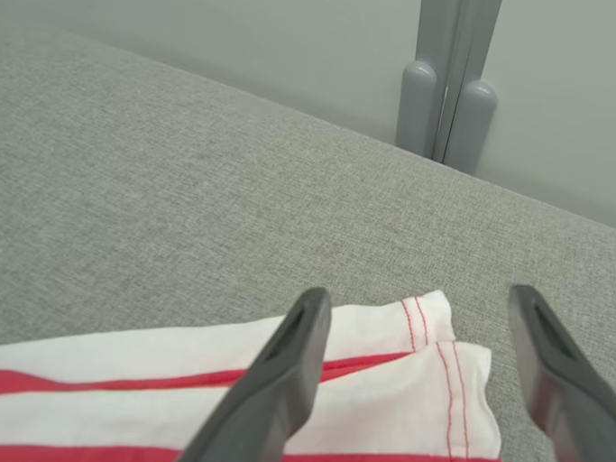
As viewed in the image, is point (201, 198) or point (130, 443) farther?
point (201, 198)

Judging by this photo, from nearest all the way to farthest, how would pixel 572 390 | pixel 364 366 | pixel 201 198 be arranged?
pixel 572 390
pixel 364 366
pixel 201 198

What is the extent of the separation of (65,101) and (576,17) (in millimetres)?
384

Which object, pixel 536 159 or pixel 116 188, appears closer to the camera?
pixel 116 188

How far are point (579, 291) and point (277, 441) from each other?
15.9 centimetres

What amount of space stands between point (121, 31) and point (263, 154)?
591 mm

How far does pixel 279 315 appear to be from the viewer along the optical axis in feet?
0.560

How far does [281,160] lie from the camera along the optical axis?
232 millimetres

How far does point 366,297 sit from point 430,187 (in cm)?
7.7

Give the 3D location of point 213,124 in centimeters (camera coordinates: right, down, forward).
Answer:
(-4.7, -5.4, 24.9)

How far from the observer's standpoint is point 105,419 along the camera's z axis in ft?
0.422

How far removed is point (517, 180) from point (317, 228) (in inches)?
15.89

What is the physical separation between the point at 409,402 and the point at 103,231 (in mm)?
140

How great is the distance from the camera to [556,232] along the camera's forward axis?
20.1 centimetres

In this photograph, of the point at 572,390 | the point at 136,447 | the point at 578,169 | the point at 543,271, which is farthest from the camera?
the point at 578,169

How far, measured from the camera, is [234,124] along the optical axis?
0.251 m

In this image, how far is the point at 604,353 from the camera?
0.509ft

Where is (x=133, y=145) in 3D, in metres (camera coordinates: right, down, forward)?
(-0.081, -0.040, 0.235)

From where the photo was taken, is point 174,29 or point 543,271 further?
point 174,29

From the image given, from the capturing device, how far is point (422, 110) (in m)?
0.514

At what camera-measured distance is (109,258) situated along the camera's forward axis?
0.625ft

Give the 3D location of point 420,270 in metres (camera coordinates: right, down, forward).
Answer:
(0.047, 0.017, 0.184)

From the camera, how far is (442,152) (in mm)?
551
